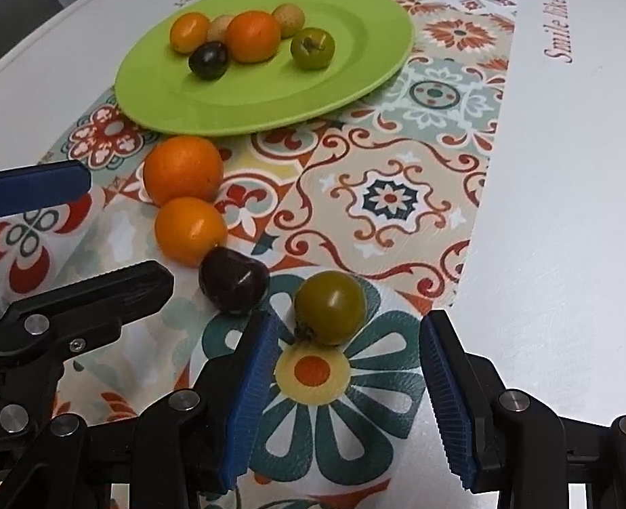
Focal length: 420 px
(1) which is deeper the spot at (607, 157) or the spot at (80, 503)
Solution: The spot at (607, 157).
(2) For this image, is the spot at (316, 411) less than 12 centimeters away from the camera? (yes/no)
Solution: No.
(3) Let me know how far beyond the spot at (398, 499) the spot at (446, 261) sits along the viewing direction. In centimeters, please.
Solution: 4.8 centimeters.
(4) is the spot at (288, 139) further away than 10 centimeters from cam
(yes/no)
Solution: Yes.
(5) i need the depth for the spot at (209, 392)
In centimeters, please.
Solution: 8.8 centimeters.
